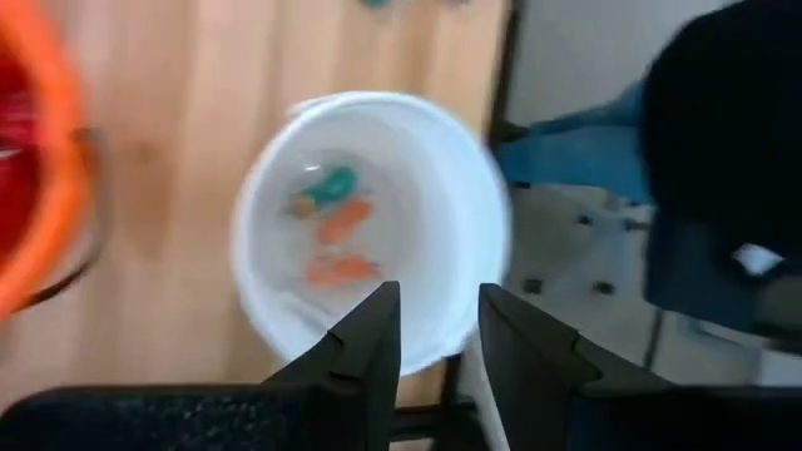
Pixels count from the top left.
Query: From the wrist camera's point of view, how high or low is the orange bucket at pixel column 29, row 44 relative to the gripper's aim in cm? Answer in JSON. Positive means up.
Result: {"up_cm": 6.7}
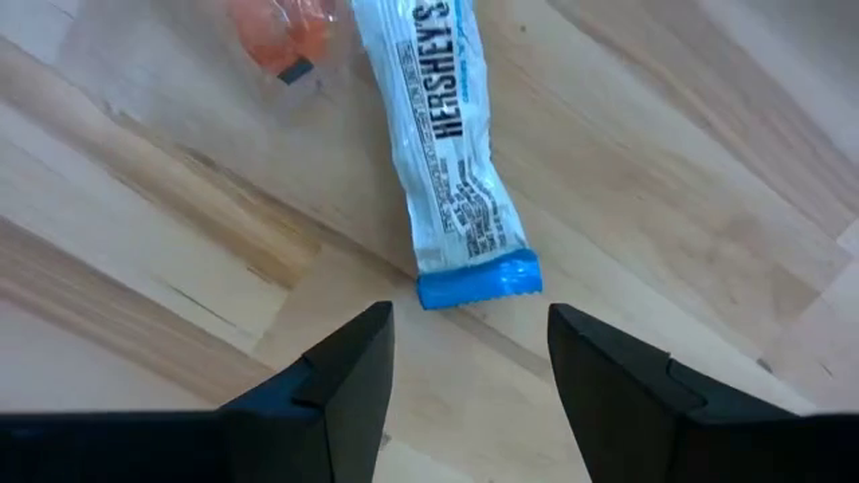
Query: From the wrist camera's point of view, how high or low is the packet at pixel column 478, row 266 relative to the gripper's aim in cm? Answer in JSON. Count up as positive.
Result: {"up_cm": 1.2}
